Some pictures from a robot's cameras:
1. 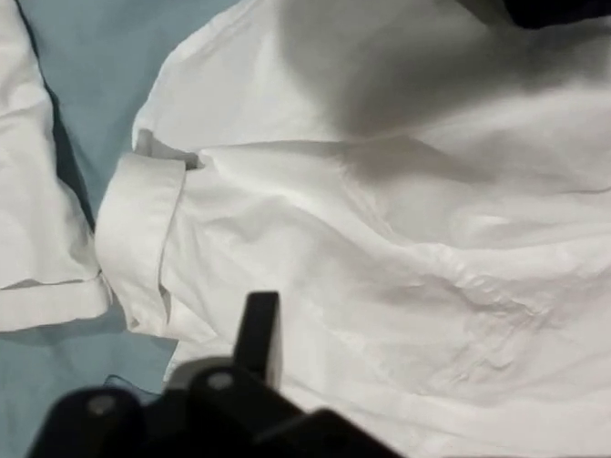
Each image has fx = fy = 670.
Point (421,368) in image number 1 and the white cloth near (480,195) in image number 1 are 0.107 m apart.
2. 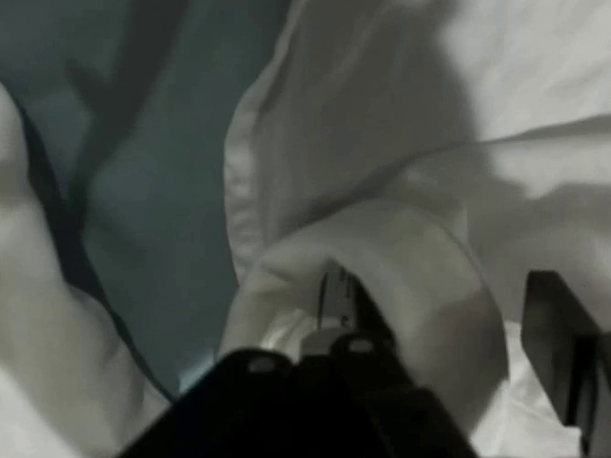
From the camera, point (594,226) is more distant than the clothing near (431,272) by 0.025 m.
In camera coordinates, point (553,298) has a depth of 0.150 m.
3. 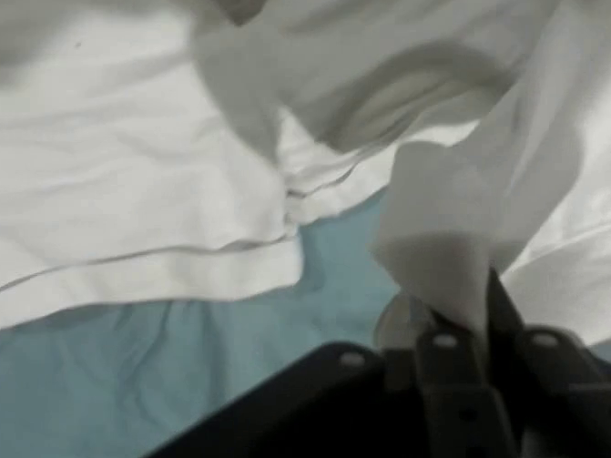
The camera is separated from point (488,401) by 0.098 m.
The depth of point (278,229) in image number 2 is 0.187 m.
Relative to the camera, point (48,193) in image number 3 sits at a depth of 0.408 m.
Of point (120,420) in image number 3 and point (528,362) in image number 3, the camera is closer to point (528,362) in image number 3.
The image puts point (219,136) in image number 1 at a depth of 0.406 m.
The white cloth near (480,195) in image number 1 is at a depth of 0.344 m.
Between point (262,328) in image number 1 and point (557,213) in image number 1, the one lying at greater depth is point (557,213) in image number 1.
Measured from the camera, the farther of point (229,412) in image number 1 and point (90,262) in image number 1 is point (90,262) in image number 1.
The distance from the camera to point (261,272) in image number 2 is 0.166 m.
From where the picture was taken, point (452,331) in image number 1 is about 0.371 m away.
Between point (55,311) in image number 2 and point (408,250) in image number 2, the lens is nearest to point (408,250) in image number 2.
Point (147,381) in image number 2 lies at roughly 0.209 m from the camera.
